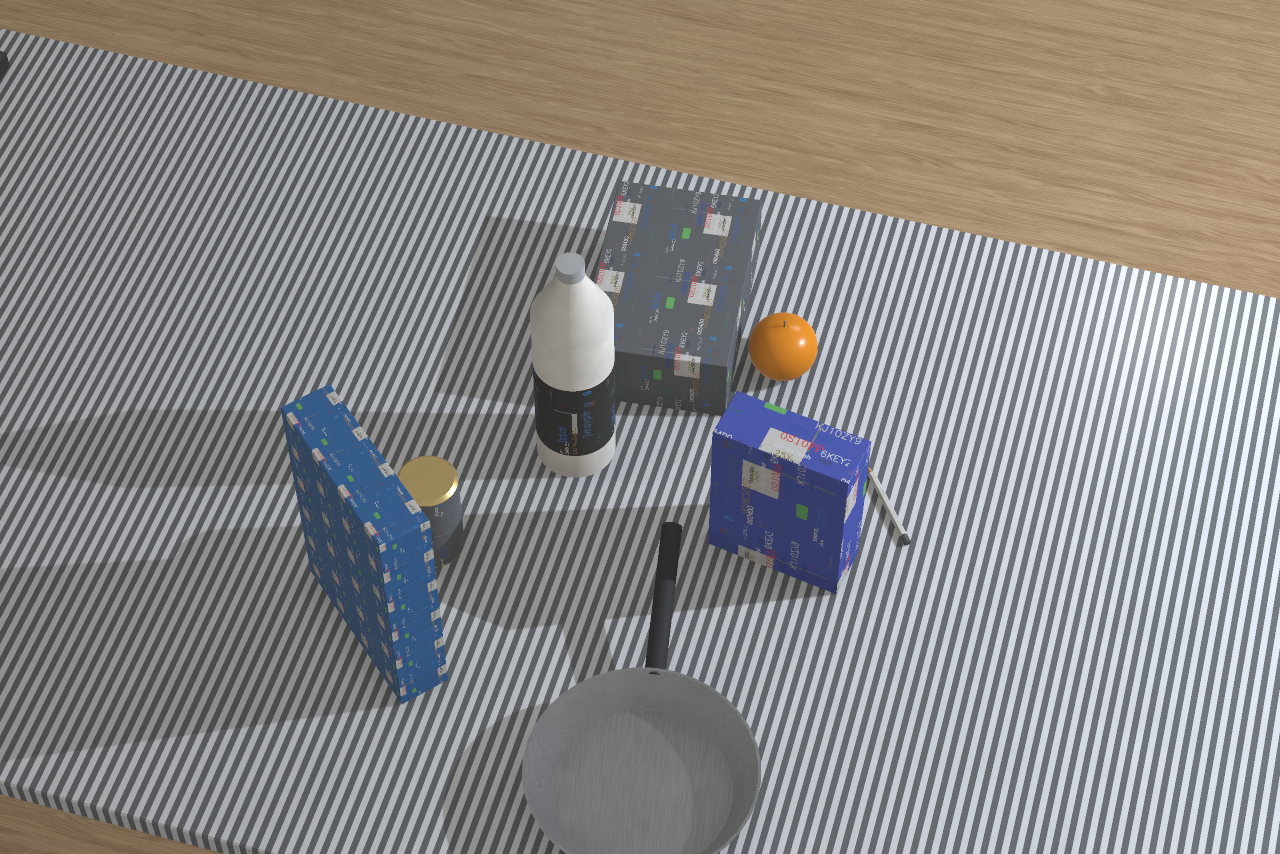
1. Tell me how far into the scene the can at pixel <437, 503> sits, measured from the camera. In metres, please.
Roughly 2.67 m.
2. How far off is the spot at <584, 815> from whoever took this picture, in metres?
2.57 m.
3. Next: the spot at <1063, 168> or the pan at pixel <643, 753>, which is closer to the camera?
The nearer one is the pan at pixel <643, 753>.
4. distance from camera to the box at pixel <678, 292>, in metres?
Around 2.88 m.
